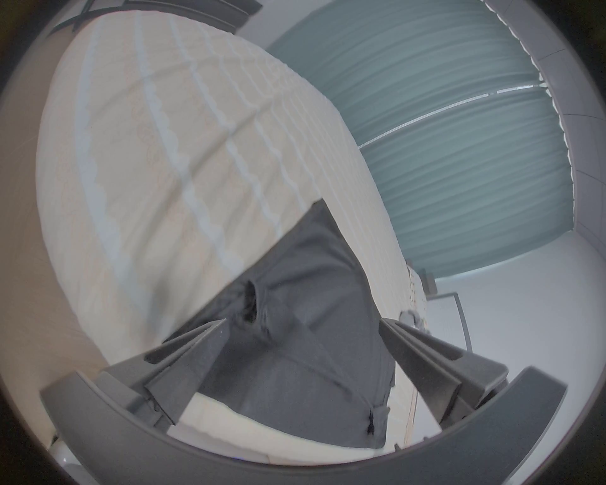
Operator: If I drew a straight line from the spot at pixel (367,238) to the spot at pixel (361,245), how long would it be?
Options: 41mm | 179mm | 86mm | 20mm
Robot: 86mm
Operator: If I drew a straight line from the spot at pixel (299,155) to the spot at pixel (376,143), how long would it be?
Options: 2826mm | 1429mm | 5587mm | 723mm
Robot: 1429mm
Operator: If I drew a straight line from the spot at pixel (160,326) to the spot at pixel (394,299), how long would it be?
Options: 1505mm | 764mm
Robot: 764mm
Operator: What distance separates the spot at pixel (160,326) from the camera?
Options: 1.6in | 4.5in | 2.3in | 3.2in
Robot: 3.2in
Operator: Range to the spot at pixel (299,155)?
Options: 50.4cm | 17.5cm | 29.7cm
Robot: 29.7cm
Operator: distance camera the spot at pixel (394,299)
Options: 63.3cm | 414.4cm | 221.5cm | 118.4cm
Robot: 63.3cm
